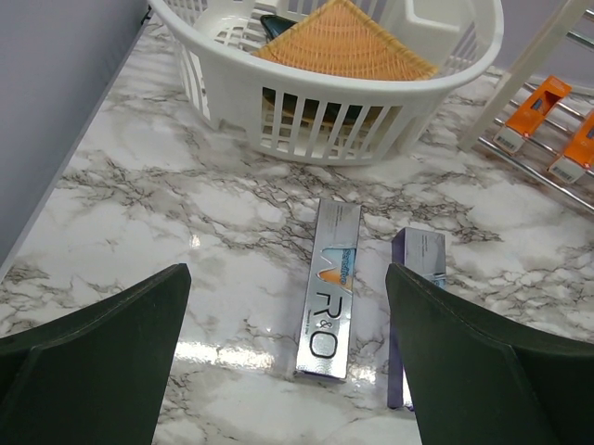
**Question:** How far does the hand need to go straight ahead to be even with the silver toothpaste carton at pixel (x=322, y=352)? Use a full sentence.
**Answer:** Counting only the direction the gripper points, the silver toothpaste carton at pixel (x=322, y=352) is ahead of the jaw tips by 4.3 cm.

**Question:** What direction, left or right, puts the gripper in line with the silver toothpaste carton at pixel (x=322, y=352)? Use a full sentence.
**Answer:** To grasp the silver toothpaste carton at pixel (x=322, y=352), the jaws have to slide right.

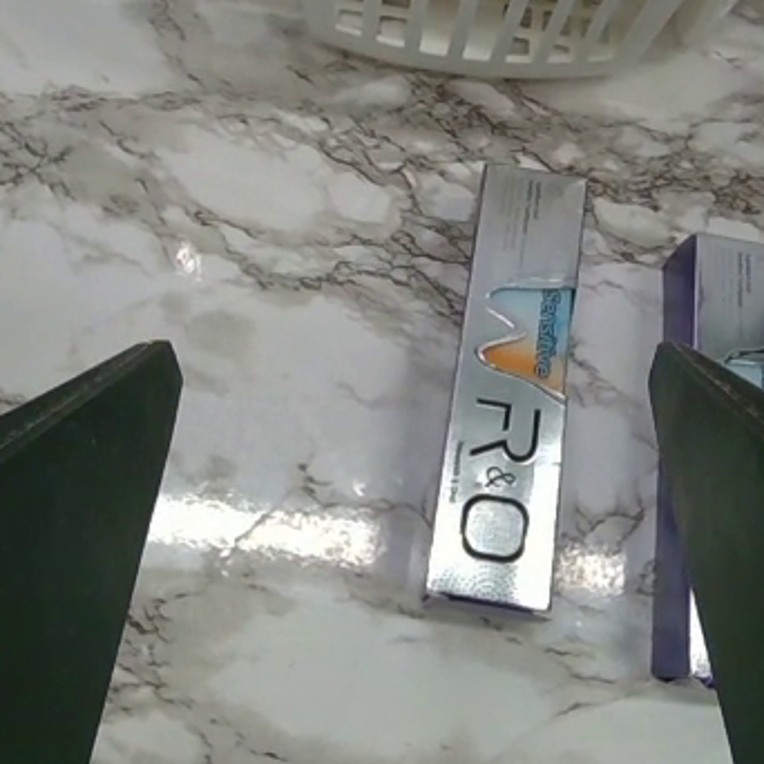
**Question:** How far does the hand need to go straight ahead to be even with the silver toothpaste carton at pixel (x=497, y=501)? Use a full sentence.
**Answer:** Counting only the direction the gripper points, the silver toothpaste carton at pixel (x=497, y=501) is ahead of the jaw tips by 5.9 cm.

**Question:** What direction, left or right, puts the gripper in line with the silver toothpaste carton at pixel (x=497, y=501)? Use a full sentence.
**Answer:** To grasp the silver toothpaste carton at pixel (x=497, y=501), the jaws have to slide right.

